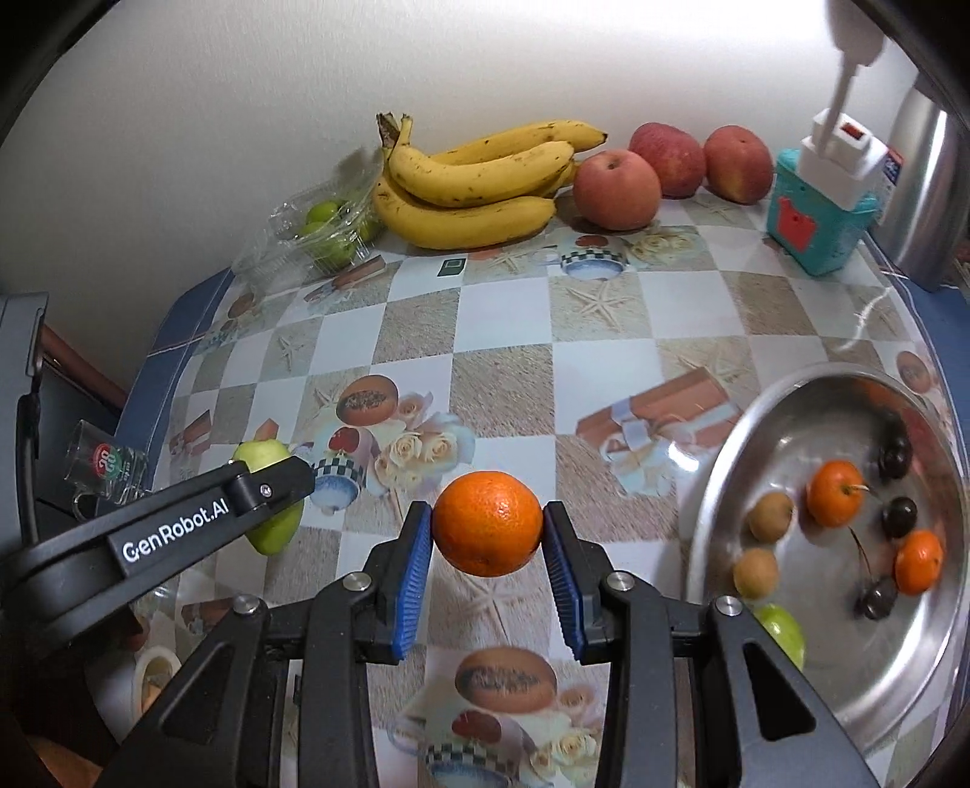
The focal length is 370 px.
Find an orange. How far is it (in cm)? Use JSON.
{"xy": [486, 518], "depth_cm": 10.7}
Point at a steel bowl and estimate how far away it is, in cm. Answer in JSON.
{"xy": [776, 458], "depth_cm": 16.0}
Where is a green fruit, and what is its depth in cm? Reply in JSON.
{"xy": [274, 534], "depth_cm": 14.1}
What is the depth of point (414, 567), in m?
0.089
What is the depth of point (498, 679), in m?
0.158
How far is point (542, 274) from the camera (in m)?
0.261
